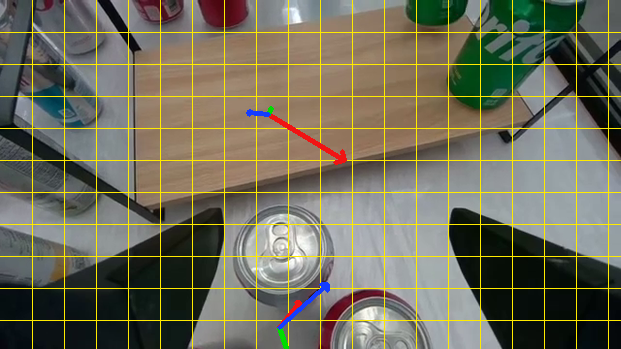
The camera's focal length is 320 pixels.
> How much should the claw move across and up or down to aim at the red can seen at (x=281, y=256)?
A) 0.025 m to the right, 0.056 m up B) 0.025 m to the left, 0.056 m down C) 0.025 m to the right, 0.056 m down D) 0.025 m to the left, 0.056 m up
B
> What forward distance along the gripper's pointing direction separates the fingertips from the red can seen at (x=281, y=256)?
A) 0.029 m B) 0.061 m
B
